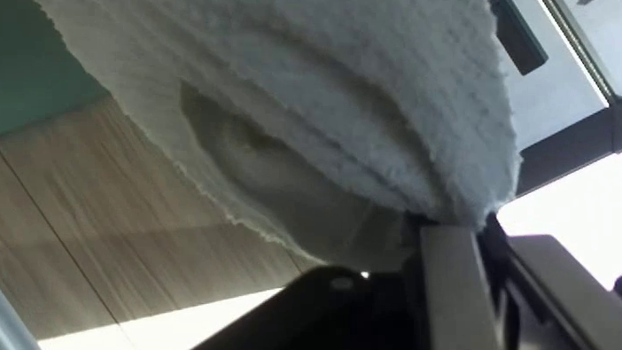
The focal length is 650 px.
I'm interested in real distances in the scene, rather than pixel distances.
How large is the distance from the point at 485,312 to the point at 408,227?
0.047 m

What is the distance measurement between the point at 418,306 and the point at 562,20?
3.803m

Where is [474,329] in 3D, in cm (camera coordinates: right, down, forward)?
(2.5, 2.3, 9.8)

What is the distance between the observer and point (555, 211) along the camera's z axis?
3.785m

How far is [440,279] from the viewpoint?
0.378 ft

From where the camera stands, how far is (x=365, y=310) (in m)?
0.118

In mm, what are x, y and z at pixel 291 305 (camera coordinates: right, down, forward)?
(-3, 22, 113)

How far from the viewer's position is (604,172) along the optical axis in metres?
3.590

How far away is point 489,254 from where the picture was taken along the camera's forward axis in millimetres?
144

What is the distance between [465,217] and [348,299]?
37mm

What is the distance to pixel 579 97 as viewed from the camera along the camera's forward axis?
11.968 ft

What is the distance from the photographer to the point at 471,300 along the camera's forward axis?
0.108 metres

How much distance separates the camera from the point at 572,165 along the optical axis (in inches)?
143.82

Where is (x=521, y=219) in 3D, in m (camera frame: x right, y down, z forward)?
(1.271, 0.267, 3.902)

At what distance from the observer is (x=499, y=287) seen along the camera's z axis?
138 mm
